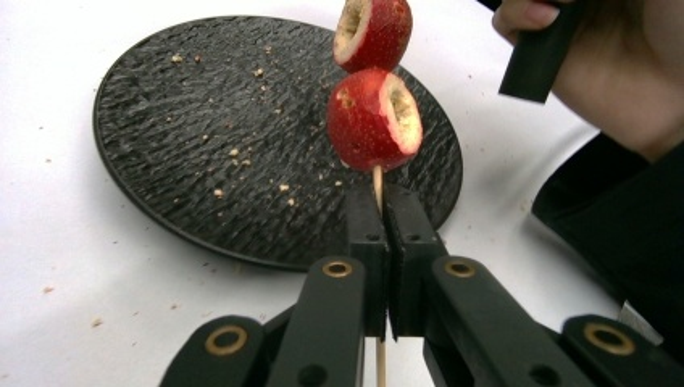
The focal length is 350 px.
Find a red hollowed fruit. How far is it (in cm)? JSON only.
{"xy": [373, 116], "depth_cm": 8.3}
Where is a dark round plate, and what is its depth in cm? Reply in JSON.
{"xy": [220, 157], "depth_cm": 18.6}
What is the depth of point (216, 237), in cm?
14.6
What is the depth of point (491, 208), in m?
0.234
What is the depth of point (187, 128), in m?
0.191
